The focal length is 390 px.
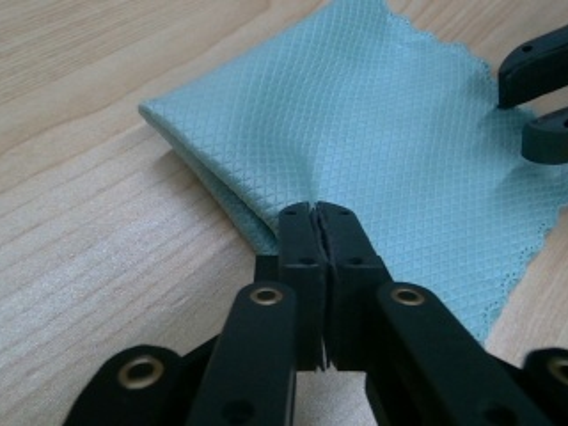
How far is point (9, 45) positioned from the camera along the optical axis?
0.13 m

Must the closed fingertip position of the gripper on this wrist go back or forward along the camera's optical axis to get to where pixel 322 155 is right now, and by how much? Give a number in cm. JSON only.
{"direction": "forward", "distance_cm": 2.0}

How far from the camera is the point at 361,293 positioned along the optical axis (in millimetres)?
75

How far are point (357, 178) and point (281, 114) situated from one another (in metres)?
0.03

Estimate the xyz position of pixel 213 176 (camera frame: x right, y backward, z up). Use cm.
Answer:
(-2.2, -11.9, 1.1)

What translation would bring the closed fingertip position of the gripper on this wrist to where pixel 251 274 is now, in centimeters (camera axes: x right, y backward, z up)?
(-1.7, -0.1, -1.1)

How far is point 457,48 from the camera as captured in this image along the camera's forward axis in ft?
0.57

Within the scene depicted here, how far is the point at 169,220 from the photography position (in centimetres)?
11.7

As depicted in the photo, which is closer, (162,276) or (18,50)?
(162,276)

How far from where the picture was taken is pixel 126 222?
11.5 cm

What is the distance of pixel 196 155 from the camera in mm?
113

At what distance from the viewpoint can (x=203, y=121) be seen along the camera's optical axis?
104 millimetres

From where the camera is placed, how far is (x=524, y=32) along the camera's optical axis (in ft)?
0.64

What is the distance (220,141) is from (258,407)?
2.95 inches

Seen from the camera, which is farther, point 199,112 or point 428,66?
point 428,66

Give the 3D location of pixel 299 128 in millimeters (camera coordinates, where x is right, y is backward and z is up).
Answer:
(5, -132, 29)

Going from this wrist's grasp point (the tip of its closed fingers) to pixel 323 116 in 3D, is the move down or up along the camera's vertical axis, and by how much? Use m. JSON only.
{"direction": "up", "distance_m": 0.043}

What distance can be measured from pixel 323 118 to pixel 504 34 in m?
0.12

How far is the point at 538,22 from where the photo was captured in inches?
7.86

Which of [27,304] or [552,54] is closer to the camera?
[27,304]

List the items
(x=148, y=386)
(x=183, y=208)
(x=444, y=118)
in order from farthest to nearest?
(x=444, y=118), (x=183, y=208), (x=148, y=386)

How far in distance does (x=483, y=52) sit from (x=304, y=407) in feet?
0.57

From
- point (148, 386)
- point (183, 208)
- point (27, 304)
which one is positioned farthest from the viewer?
point (183, 208)

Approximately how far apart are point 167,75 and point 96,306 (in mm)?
85

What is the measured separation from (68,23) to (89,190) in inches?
2.89

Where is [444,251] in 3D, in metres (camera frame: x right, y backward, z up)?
(0.053, -0.129, -0.013)

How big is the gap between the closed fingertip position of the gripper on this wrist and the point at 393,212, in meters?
0.03
